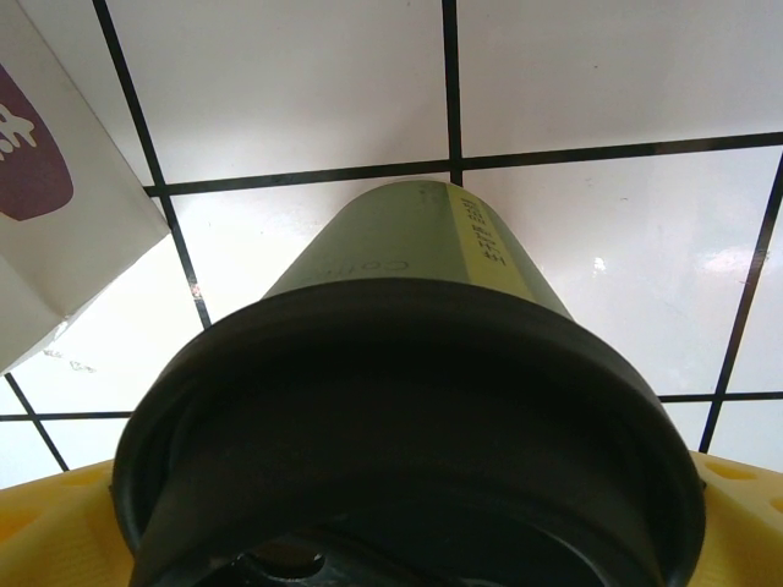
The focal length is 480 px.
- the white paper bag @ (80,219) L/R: left
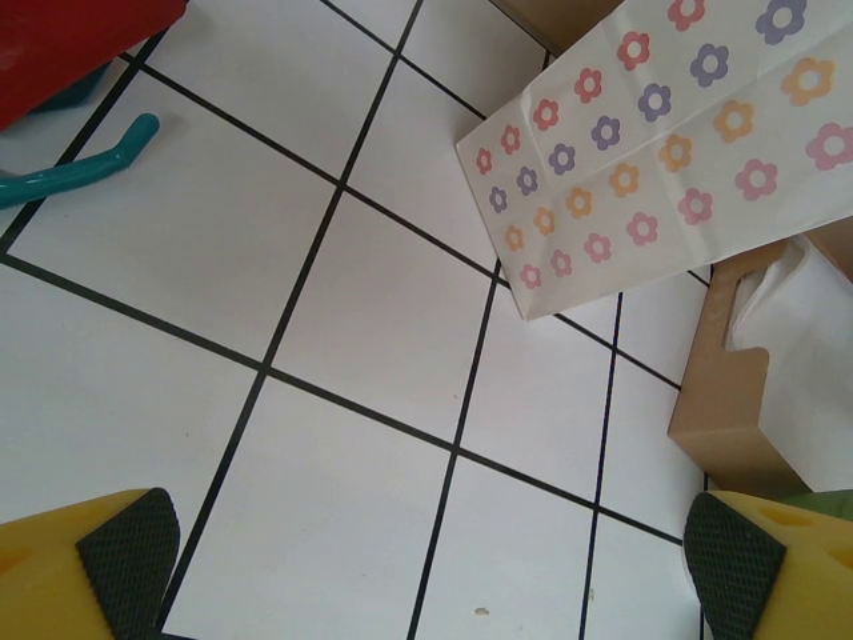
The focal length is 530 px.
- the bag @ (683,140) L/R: right
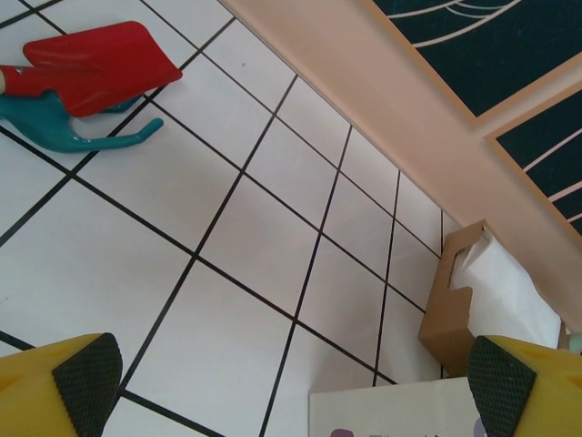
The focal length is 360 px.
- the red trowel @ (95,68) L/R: left
